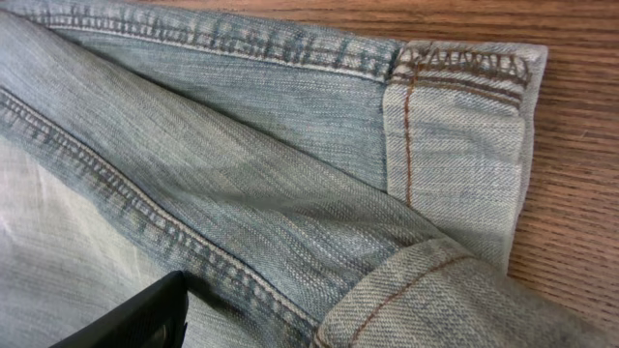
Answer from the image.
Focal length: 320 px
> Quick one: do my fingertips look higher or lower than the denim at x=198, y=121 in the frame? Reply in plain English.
In the frame, the fingertips appear lower than the denim at x=198, y=121.
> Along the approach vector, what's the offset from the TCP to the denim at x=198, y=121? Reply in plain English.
The fingertips would draw level with the denim at x=198, y=121 after a forward move of 36 mm.
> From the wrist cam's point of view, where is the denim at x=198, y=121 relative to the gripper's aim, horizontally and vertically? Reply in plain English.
To face the denim at x=198, y=121 head-on, the hand should translate 38 mm left and 42 mm up.
